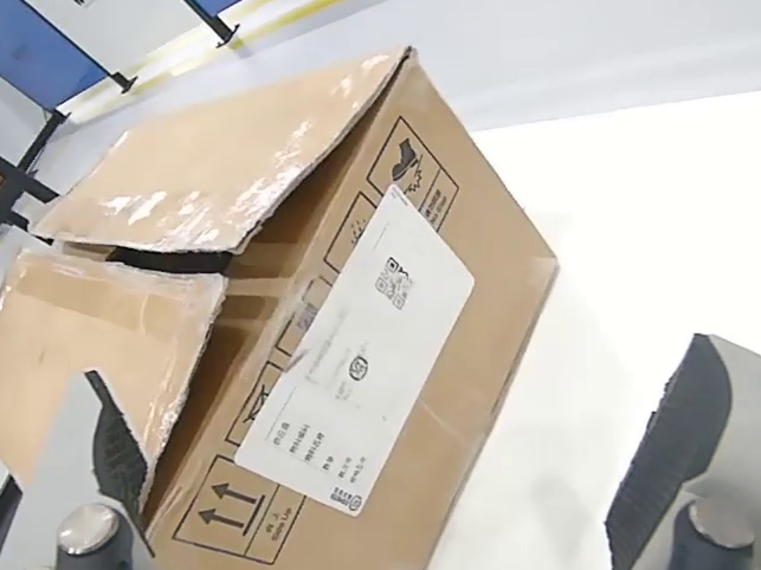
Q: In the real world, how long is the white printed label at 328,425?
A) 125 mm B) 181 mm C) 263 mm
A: A)
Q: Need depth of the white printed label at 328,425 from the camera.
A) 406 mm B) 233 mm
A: B)
